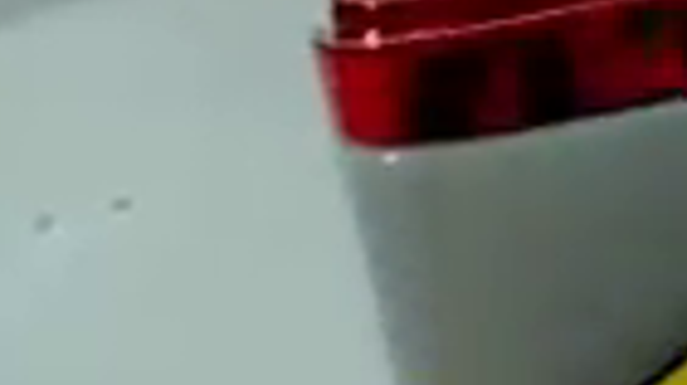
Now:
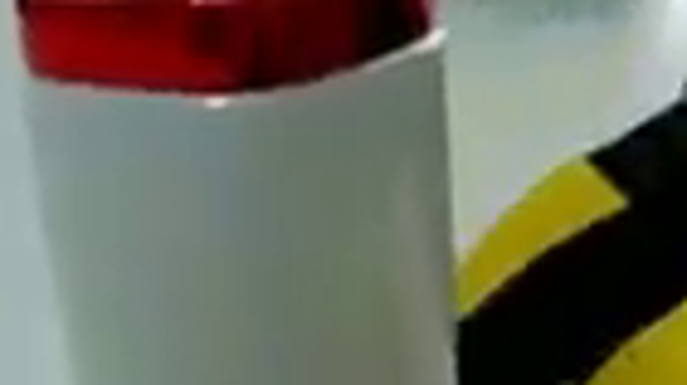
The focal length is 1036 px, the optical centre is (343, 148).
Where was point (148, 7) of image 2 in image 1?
moved
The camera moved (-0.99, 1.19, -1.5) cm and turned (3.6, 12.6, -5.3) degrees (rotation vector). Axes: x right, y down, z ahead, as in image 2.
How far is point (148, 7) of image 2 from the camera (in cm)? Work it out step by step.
Same point in image 1: it moved, so can't triangulate
Depth by eye ~ 9.7 cm
